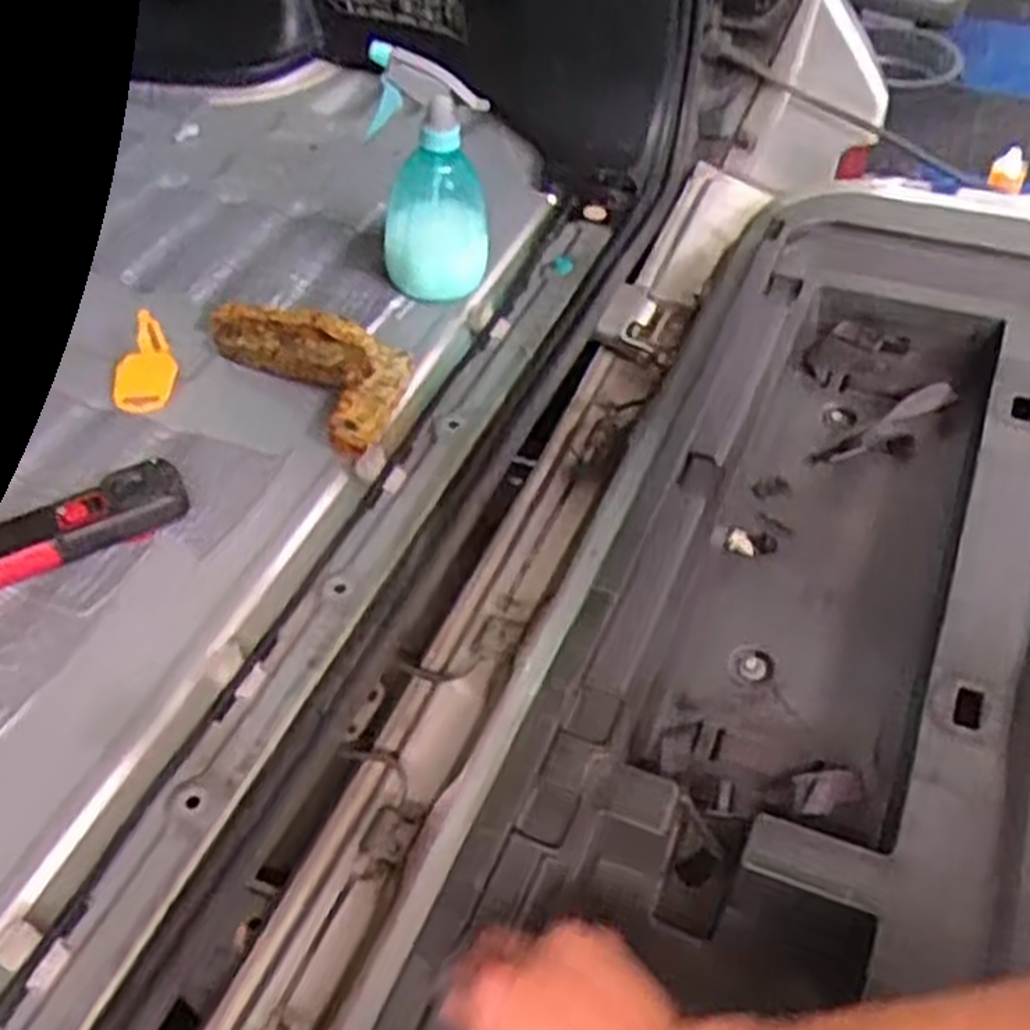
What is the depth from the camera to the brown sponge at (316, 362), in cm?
82.1
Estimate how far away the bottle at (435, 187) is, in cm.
83.9
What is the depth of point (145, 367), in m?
0.803
